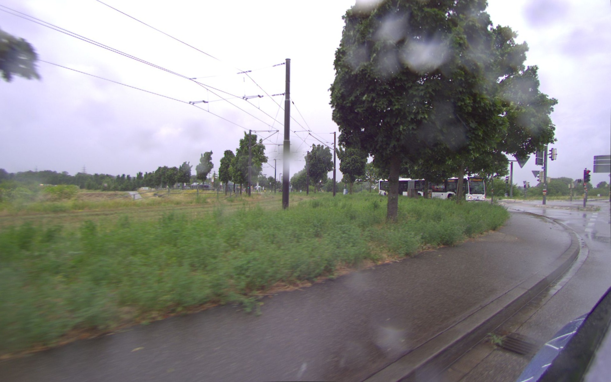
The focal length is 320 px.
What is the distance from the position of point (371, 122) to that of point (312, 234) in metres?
3.43

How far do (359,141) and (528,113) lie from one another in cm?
1083

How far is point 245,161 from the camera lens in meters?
40.1

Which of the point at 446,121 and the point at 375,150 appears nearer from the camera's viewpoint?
the point at 446,121

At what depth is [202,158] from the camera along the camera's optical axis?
72.3m

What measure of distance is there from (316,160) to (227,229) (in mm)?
50937

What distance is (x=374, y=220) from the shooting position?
9256 mm

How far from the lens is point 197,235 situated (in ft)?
21.5

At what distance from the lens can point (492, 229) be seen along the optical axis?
30.6 feet

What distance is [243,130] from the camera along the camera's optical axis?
135 ft

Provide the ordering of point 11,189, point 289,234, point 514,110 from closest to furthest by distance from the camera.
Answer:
point 289,234 < point 514,110 < point 11,189

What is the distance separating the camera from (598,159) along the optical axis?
4887 centimetres

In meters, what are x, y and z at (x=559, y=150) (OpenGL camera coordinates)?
(28.86, 4.00, -35.33)

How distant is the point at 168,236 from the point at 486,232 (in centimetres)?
802

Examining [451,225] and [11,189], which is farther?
[11,189]

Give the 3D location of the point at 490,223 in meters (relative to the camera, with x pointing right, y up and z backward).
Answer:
(5.84, -1.08, -9.73)

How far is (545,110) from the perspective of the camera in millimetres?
16686

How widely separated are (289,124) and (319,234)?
9.07 m

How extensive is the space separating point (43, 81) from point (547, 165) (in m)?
41.6

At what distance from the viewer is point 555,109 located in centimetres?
1625

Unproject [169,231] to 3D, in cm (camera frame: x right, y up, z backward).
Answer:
(-252, -81, -603)

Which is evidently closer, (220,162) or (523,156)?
(523,156)

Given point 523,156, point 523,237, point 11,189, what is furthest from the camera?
point 11,189
